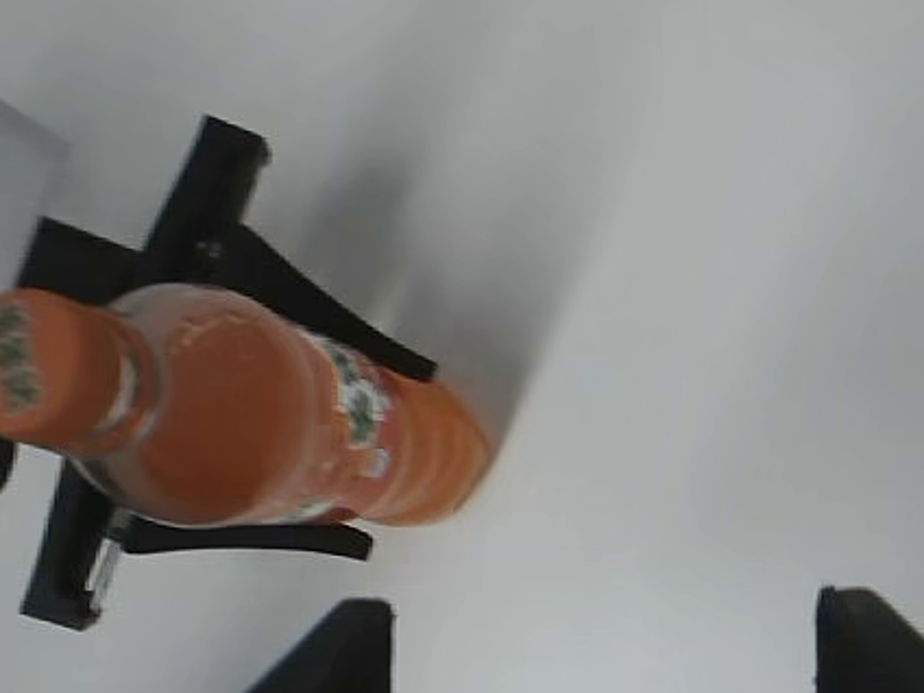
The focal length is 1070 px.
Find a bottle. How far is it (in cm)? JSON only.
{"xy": [190, 402], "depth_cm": 23.6}
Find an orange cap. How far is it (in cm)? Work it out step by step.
Pixel: (35, 365)
Edges: (16, 438), (61, 297)
Size in the image = √((61 − 16)² + (438 − 297)²) = 148 px
True size ≈ 2.8 cm
Distance from the camera = focal length × true size / size in the image = 1070 × 2.8 / 148 = 20.2 cm
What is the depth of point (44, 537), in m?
0.325
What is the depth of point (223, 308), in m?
0.256
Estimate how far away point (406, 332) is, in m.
0.442
